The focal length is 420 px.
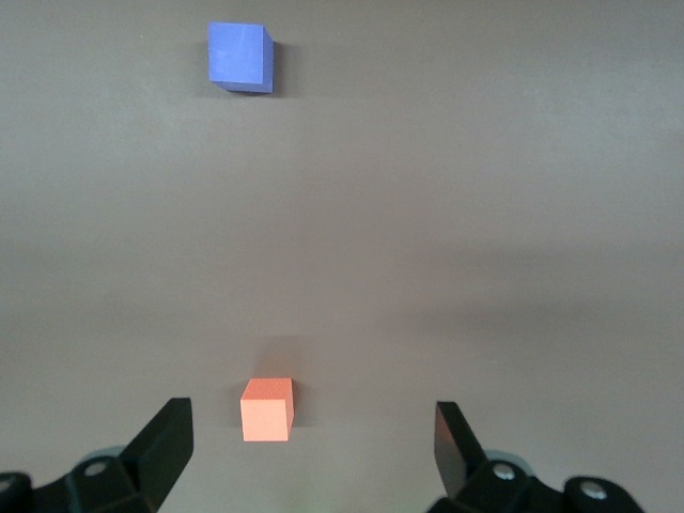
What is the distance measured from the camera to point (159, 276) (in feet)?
1.854

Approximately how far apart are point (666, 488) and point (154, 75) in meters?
0.949

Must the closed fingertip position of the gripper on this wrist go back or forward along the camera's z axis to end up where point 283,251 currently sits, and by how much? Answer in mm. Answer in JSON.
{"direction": "forward", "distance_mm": 393}

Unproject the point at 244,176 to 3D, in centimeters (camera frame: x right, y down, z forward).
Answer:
(-13.0, -10.5, 53.5)

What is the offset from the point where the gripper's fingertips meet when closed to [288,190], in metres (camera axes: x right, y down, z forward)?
(-0.063, -0.147, 0.375)

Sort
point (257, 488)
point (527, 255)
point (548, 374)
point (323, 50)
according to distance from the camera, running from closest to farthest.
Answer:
point (323, 50), point (527, 255), point (548, 374), point (257, 488)

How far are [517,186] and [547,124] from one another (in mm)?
84

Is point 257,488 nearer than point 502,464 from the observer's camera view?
No

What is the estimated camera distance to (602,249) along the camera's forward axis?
0.555m

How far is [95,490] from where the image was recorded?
0.332 feet

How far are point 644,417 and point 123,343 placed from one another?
2.540 feet

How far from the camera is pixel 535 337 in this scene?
58.4cm

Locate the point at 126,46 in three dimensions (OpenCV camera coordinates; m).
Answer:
(-0.266, -0.259, 0.500)

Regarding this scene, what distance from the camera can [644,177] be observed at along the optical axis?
534mm

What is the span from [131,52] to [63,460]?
602 mm

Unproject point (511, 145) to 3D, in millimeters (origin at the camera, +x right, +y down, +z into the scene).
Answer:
(213, -143, 525)

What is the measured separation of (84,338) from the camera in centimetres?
58.6

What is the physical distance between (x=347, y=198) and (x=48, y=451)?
0.597m

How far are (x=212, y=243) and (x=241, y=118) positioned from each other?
167 mm

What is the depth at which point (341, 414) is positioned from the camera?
612 mm

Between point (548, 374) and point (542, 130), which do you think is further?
point (548, 374)

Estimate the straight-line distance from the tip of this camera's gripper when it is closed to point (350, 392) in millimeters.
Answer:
462

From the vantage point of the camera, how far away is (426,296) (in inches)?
22.47

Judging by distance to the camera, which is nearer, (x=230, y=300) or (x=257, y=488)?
(x=230, y=300)

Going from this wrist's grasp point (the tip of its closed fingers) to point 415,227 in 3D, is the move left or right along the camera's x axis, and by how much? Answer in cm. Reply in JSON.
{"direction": "right", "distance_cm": 10.4}

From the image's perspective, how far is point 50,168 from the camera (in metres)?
0.532

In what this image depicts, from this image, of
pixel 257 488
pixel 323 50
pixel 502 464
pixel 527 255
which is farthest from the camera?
pixel 257 488
